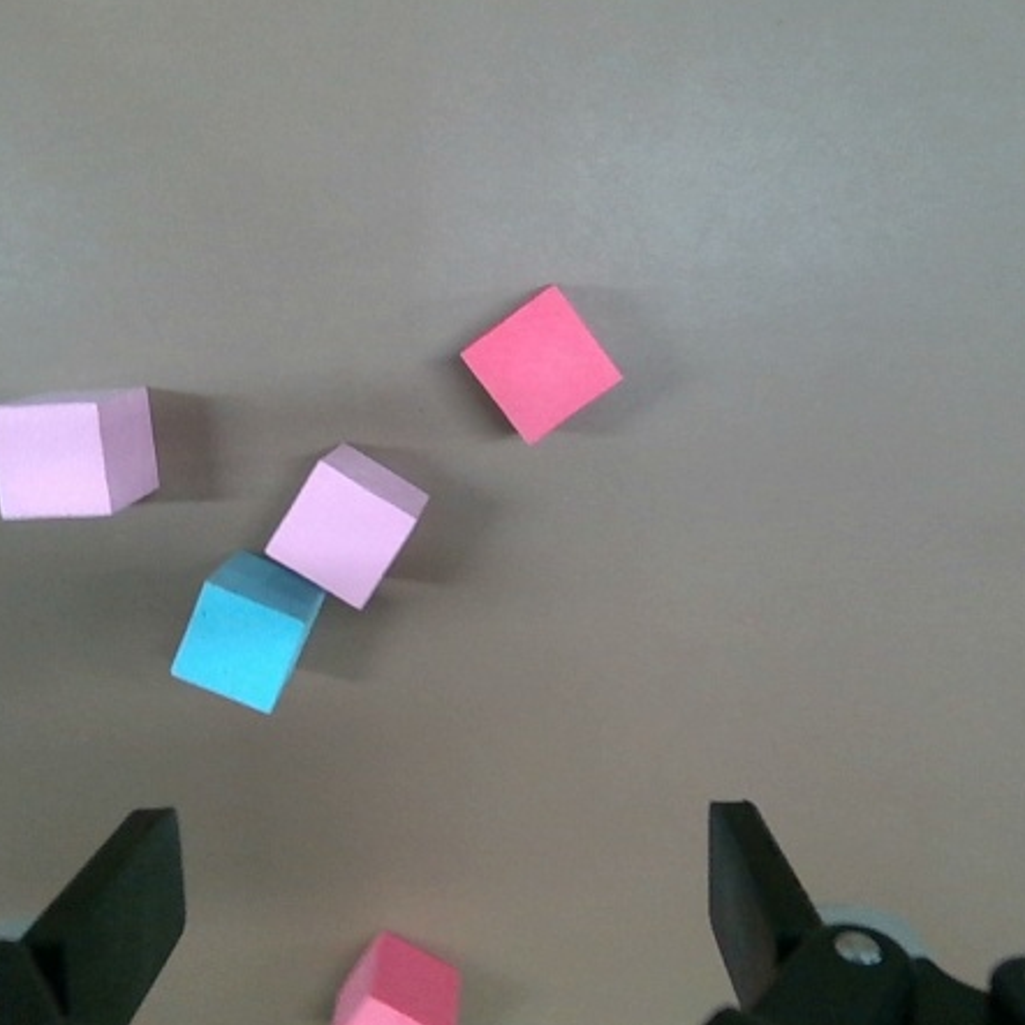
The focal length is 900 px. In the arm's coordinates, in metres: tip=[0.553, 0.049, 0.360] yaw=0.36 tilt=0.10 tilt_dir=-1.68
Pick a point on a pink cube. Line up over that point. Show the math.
Pink cube: at (355, 510)
Where the gripper would land: (510, 463)
Error right in the image ≈ -0.080 m
Error up in the image ≈ -0.013 m
Image right, in the arm's axes = (cos(yaw), sin(yaw)) = (cos(0.36), sin(0.36)) = (0.936, 0.352)
Image up, in the arm's axes = (-sin(yaw), cos(yaw)) = (-0.352, 0.936)
Move = error right · image right + error up · image up = -0.080 · (0.936, 0.352) + (-0.013) · (-0.352, 0.936) = (-0.070, -0.040) m
Target = tip + move = (0.553, 0.049) + (-0.070, -0.040) = (0.483, 0.009) m
Distance to move = √((-0.070)² + (-0.040)²) = 0.081 m
Lined up to begin with (within 0.02 m)? 0.081 ≥ 0.02, so no
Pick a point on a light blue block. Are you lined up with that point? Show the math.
Light blue block: at (253, 618)
Where the gripper would land: (510, 463)
Error right in the image ≈ -0.138 m
Error up in the image ≈ -0.073 m
Image right, in the arm's axes = (cos(yaw), sin(yaw)) = (cos(0.36), sin(0.36)) = (0.936, 0.352)
Image up, in the arm's axes = (-sin(yaw), cos(yaw)) = (-0.352, 0.936)
Move = error right · image right + error up · image up = -0.138 · (0.936, 0.352) + (-0.073) · (-0.352, 0.936) = (-0.103, -0.117) m
Target = tip + move = (0.553, 0.049) + (-0.103, -0.117) = (0.450, -0.068) m
Distance to move = √((-0.103)² + (-0.117)²) = 0.156 m
Lined up (within 0.02 m)? 0.156 ≥ 0.02, so no
